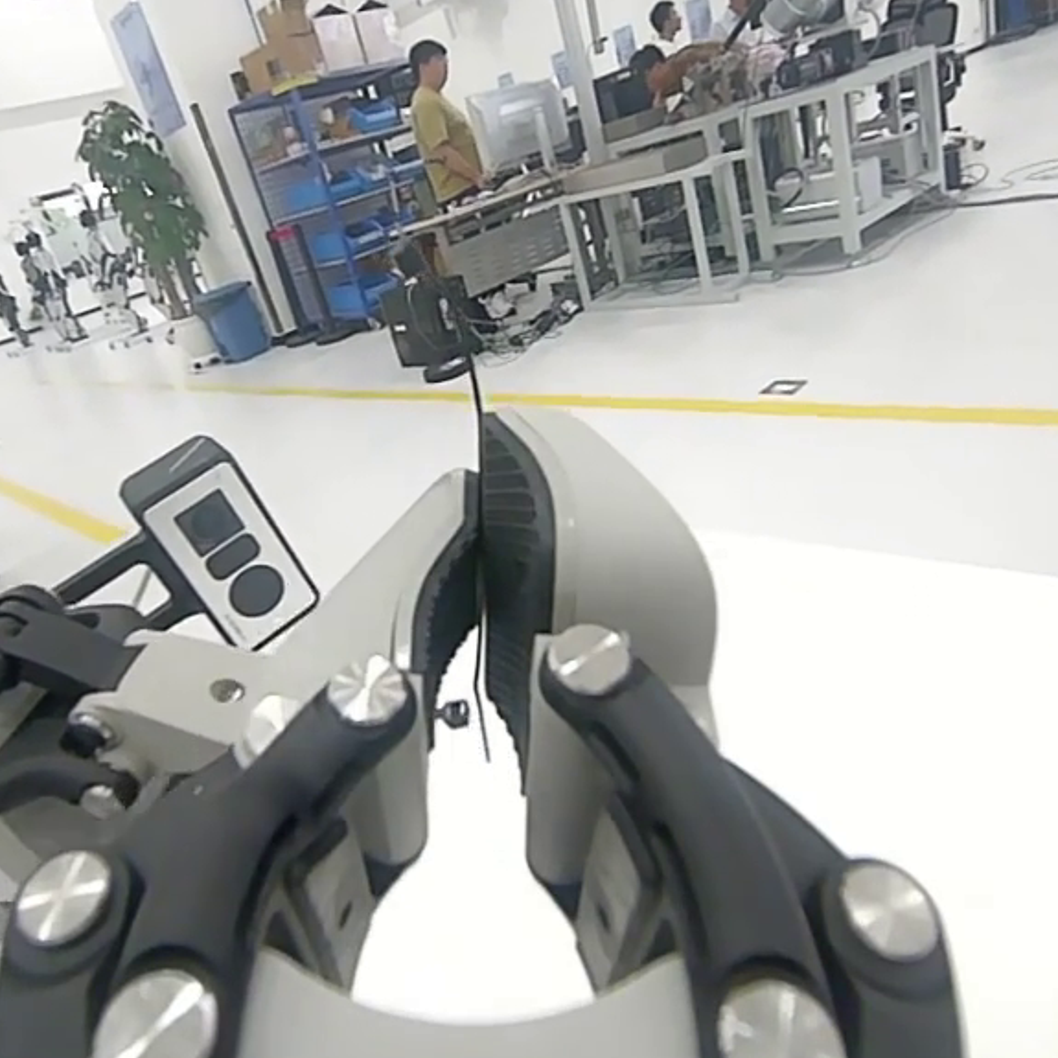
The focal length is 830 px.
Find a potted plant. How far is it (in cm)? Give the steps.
Pixel: (122, 151)
Edge pixels: (99, 109), (196, 289)
Size in the image = sqrt((196 - 99)^2 + (289 - 109)^2) = 204 px
True size ≈ 128.3 cm
Depth = focal length * true size / size in the image = 830 * 128.3 / 204 = 522.0 cm
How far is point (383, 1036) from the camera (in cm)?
6.1
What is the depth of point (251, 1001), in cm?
6.3
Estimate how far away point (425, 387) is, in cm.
393.4
